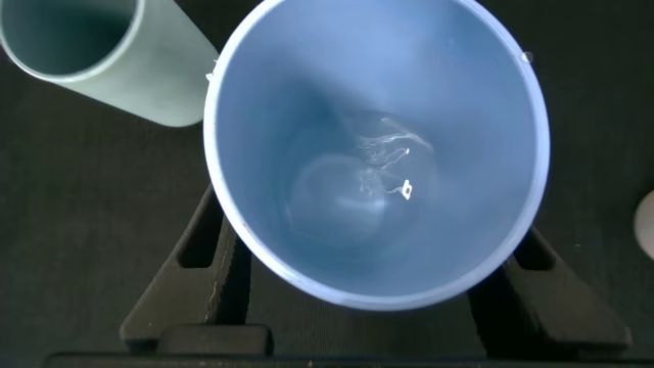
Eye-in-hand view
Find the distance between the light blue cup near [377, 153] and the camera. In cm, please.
13.1 cm.
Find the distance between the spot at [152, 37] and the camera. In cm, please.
14.6 cm.
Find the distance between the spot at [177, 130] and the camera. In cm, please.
24.1 cm.
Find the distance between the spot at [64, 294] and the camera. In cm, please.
23.8 cm.
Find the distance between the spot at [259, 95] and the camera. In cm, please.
9.2 cm.
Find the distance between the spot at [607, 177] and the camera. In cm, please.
19.7 cm.
